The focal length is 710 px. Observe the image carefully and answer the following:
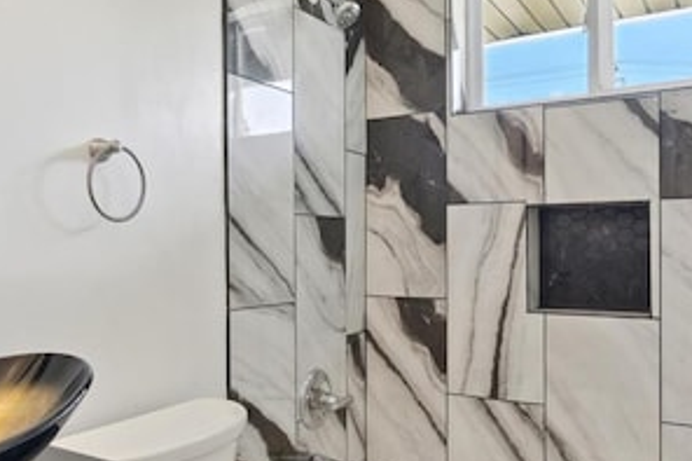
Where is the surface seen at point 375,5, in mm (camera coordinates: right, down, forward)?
(102, -852, 2734)

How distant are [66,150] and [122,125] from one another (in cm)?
19

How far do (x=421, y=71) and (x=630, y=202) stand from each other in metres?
0.85

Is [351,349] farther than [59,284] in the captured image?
Yes

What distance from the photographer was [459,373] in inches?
99.3

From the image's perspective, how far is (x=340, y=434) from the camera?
2529 mm

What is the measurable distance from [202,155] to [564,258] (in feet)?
4.23

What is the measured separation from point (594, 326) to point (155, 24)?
5.23 feet

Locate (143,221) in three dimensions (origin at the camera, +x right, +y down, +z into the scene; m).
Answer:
(-0.50, -0.02, 1.69)

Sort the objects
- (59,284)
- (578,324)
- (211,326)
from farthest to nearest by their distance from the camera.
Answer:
(578,324) → (211,326) → (59,284)

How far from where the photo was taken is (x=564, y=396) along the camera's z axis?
2341mm

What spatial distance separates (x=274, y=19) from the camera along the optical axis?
2.21 m

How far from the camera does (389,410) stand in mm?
2657

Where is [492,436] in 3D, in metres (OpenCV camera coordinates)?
(0.49, 0.70, 2.45)

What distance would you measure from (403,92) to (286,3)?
0.60m

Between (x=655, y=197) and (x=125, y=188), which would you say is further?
(x=655, y=197)

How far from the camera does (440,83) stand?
8.47 feet

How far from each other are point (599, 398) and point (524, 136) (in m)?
0.87

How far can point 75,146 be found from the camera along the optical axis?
1507 millimetres

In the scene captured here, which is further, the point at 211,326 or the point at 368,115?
the point at 368,115

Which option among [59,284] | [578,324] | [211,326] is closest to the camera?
[59,284]

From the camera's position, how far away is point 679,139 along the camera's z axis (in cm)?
220

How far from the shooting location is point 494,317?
246 centimetres
